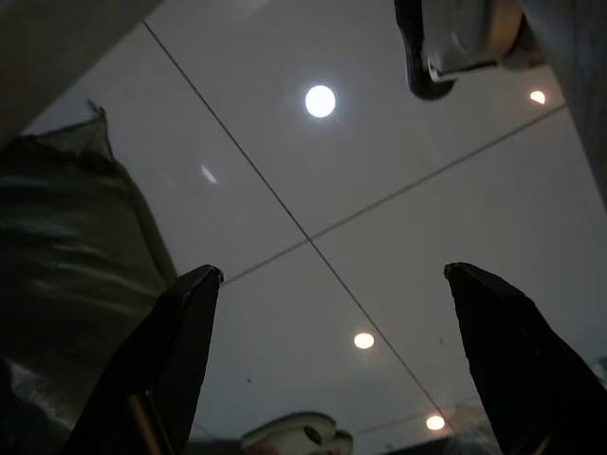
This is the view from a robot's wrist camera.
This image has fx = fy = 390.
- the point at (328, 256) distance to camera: 0.72 meters.
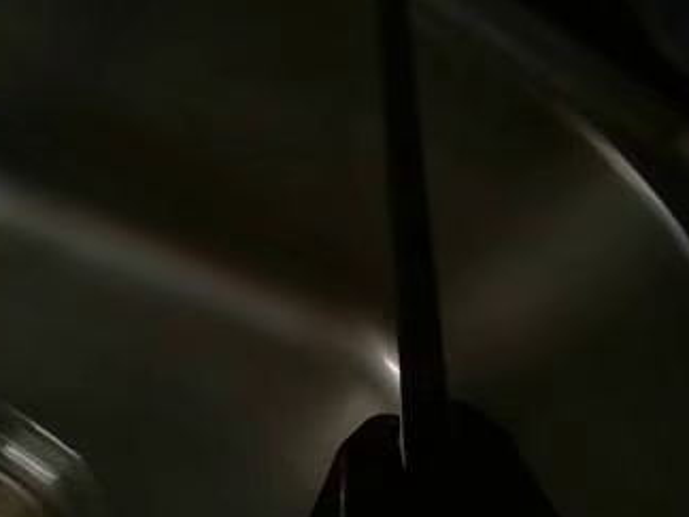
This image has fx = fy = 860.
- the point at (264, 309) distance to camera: 0.45 meters.
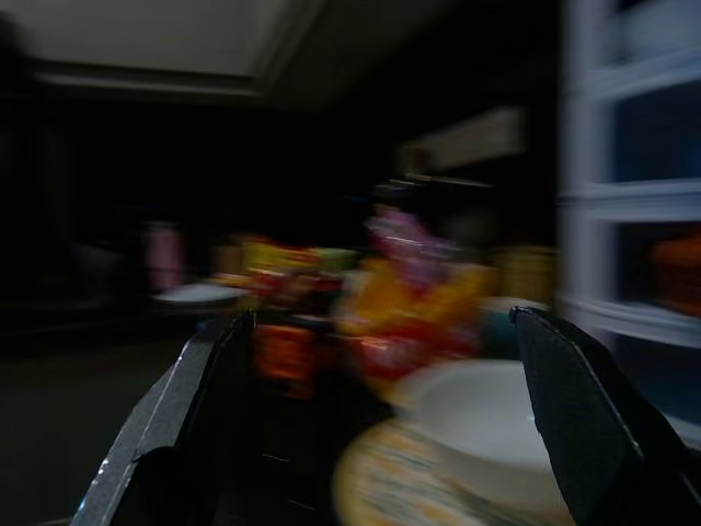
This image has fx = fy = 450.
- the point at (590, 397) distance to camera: 0.07 meters.
